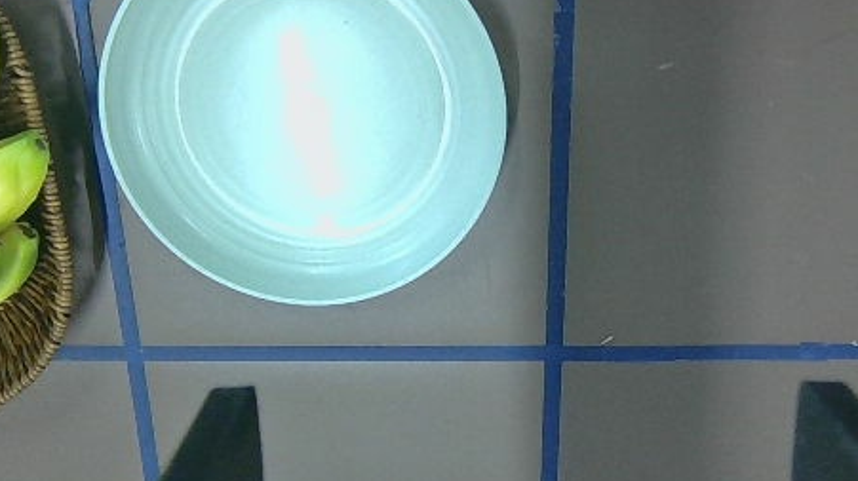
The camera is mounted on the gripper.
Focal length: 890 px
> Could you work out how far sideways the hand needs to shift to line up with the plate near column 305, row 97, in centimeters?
left: 9.6
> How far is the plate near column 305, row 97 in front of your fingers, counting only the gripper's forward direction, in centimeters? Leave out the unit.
29.3
